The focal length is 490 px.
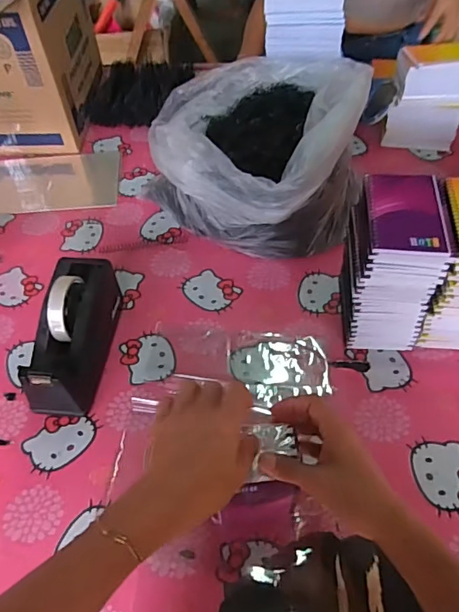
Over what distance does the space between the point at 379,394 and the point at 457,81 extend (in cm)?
62.6

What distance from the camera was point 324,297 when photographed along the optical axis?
741 mm

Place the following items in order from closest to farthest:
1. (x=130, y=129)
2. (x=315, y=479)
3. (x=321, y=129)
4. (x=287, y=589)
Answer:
(x=315, y=479), (x=287, y=589), (x=321, y=129), (x=130, y=129)

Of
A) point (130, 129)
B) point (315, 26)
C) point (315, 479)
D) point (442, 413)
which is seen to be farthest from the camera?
point (130, 129)

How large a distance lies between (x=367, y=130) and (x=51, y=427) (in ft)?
2.71

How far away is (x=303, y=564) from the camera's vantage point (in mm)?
519

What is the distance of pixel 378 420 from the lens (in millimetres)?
615

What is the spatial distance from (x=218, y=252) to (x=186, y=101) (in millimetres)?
280

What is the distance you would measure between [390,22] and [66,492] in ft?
4.05

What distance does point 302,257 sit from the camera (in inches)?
31.45

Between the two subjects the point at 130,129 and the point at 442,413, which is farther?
the point at 130,129

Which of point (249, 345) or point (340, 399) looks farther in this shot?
point (249, 345)

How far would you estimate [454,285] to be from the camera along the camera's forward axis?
56.5cm

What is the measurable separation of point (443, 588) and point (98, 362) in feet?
1.51

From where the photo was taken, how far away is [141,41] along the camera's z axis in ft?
7.35

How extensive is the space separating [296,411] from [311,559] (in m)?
0.18

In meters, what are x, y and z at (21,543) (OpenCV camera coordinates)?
(-0.234, 0.267, 0.545)

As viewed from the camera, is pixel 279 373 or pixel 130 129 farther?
pixel 130 129

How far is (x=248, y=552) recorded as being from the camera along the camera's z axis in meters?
0.53

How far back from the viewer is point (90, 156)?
104.1 centimetres

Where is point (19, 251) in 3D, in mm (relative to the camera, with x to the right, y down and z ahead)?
(-363, -94, 840)

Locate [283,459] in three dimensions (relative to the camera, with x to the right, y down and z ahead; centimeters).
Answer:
(4.9, 14.1, 44.3)

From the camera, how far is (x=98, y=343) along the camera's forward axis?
647 millimetres
